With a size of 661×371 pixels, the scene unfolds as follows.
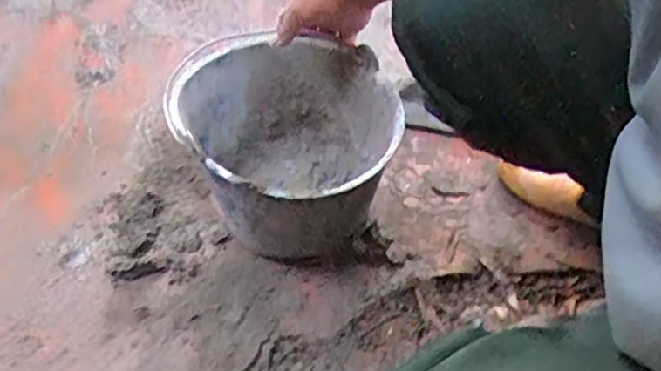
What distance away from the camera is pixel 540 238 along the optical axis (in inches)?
31.82

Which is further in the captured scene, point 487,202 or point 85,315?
point 487,202

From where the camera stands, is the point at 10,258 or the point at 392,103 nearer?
the point at 392,103

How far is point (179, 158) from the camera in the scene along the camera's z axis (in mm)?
950

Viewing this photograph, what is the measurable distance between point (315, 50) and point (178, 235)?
11.44 inches

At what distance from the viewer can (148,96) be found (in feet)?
3.462

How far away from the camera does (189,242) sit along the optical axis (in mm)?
833

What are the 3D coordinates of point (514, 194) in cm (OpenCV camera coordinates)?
(23.5, 1.2, 84.8)

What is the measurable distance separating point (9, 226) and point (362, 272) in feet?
1.558

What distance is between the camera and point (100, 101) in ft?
3.455

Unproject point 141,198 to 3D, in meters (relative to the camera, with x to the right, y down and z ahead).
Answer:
(-0.252, 0.017, 0.889)

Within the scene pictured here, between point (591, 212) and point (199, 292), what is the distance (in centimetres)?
47.4

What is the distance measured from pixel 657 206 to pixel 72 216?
744 millimetres

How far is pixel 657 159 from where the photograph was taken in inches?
13.64

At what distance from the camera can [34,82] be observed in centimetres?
106.8

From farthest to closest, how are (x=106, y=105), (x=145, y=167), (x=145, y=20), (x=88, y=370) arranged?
1. (x=145, y=20)
2. (x=106, y=105)
3. (x=145, y=167)
4. (x=88, y=370)

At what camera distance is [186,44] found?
3.854 ft

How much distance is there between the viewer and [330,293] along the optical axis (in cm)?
76.9

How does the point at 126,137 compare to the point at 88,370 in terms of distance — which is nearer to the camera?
the point at 88,370

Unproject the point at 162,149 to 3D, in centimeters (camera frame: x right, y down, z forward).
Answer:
(-24.5, -5.3, 97.2)

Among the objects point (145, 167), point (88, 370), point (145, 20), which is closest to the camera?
point (88, 370)

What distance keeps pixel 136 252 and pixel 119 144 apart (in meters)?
0.222

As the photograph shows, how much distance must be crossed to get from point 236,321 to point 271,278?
67mm
